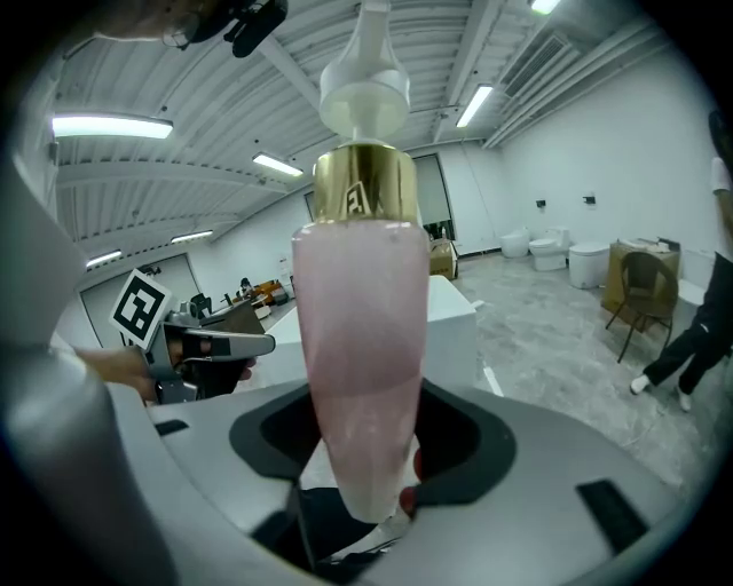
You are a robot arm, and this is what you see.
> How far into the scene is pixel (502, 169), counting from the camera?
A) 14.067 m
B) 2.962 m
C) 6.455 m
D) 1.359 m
B) 2.962 m
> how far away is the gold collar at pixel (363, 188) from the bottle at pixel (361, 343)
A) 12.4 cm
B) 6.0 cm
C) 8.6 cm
B) 6.0 cm
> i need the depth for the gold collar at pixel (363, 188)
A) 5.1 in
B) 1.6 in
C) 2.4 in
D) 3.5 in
C) 2.4 in
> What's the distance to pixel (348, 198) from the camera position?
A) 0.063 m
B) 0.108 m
A) 0.063 m
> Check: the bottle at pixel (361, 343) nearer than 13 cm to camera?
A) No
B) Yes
B) Yes
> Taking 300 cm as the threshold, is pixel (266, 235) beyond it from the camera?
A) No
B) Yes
B) Yes
